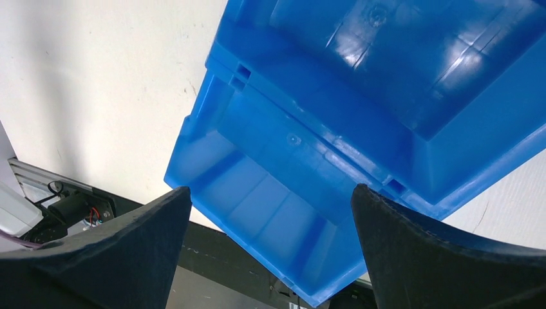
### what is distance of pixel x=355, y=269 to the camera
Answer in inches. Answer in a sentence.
Measured from the camera, pixel x=355, y=269 is 9.3 in away.

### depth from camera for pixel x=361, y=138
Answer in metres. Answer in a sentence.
The depth of pixel x=361, y=138 is 0.207 m.

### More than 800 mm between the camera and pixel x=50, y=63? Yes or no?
No

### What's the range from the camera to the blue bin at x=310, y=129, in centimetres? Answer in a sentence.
The blue bin at x=310, y=129 sits 20.2 cm from the camera.

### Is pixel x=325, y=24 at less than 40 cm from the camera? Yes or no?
Yes

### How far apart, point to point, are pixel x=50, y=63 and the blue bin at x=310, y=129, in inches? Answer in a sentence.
distance from pixel x=50, y=63 to the blue bin at x=310, y=129 is roughly 21.0 in

